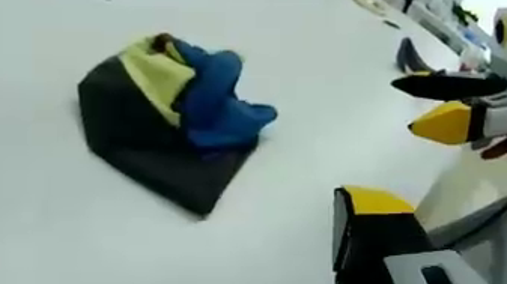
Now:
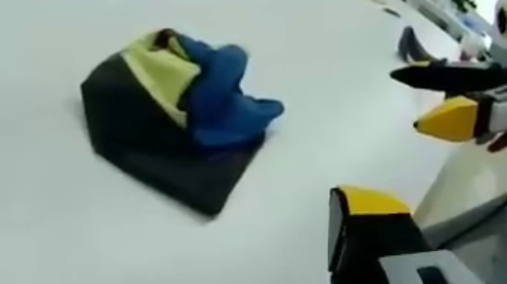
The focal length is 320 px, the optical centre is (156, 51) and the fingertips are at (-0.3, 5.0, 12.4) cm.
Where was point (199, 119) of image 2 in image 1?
[193, 121]
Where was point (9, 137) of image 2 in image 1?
[7, 135]
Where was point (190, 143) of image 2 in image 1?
[184, 143]
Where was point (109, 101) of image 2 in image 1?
[105, 102]
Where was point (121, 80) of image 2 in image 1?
[117, 81]
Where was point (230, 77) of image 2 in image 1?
[225, 81]
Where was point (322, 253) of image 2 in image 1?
[326, 253]
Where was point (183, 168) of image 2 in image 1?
[176, 169]
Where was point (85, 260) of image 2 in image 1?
[77, 256]
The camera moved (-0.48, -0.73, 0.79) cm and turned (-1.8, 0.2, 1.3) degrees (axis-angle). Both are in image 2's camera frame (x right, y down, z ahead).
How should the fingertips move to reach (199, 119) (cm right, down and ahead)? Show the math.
In image 1: (193, 121)
Lens distortion: small
With the camera's turn undone = (193, 121) rotated by (1.8, -0.2, -1.3) degrees = (193, 110)
Parallax in y = 110 - 119 = -9 px, too small to triangulate
Estimated depth ≈ 31.3 cm
Right of the camera = (x - centre x) * depth / focal length = (199 - 156) * 31.3 / 320 = 4.2 cm
Down from the camera = (y - centre y) * depth / focal length = (119 - 51) * 31.3 / 320 = 6.7 cm
From the fingertips = (right, down, depth) - fingertips = (4.2, 6.7, 31.3) - (-0.3, 5.0, 12.4) = (4.5, 1.7, 18.9) cm
Would closing now pinch that exact spot? no
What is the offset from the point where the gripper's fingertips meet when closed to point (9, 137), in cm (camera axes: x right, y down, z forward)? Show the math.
In image 1: (7, 135)
Lens distortion: too large to triangulate
Estimated depth ≈ 28.2 cm
Right of the camera ≈ -14.4 cm
Down from the camera ≈ 8.4 cm
From the fingertips = (right, down, depth) - fingertips = (-14.4, 8.4, 28.2) - (-0.3, 5.0, 12.4) = (-14.1, 3.4, 15.8) cm
Would closing now pinch that exact spot? no
